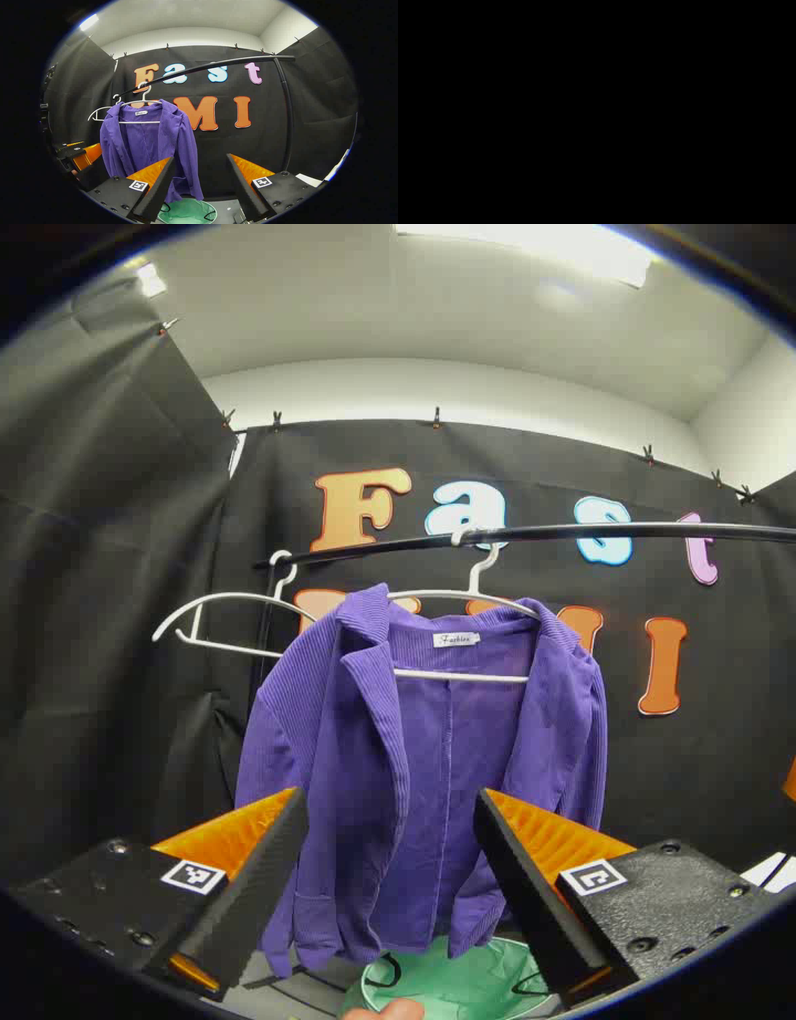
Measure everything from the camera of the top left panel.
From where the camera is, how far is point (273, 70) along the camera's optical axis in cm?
95.6

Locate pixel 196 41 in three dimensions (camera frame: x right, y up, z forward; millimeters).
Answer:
(-38, 1173, 1263)

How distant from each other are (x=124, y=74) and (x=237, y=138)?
4.729 ft

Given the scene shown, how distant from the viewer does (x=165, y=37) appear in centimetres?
123.0

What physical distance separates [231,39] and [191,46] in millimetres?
828

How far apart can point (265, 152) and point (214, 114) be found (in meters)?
0.703

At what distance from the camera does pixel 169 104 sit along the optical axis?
1.501 feet

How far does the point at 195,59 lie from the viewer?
0.975 meters

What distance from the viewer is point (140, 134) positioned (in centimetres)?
42.8

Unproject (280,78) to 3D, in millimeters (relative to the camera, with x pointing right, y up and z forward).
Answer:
(210, 95, 205)

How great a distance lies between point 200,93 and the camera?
3.029ft

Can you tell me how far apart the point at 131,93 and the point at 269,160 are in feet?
5.435

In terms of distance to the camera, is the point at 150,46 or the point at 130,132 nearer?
the point at 130,132

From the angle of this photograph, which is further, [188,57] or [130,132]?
[188,57]

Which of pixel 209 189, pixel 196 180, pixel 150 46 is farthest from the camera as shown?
pixel 150 46

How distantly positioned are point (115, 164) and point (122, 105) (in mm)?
316

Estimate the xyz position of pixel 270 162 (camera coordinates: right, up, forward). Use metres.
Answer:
(0.783, -0.625, 0.850)

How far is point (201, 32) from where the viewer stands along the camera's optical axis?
130.2 centimetres

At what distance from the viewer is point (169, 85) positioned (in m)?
0.936

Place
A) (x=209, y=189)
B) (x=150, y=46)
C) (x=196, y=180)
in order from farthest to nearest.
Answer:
(x=150, y=46) > (x=209, y=189) > (x=196, y=180)

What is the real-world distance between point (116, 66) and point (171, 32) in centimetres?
105.7

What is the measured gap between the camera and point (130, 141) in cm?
41.3
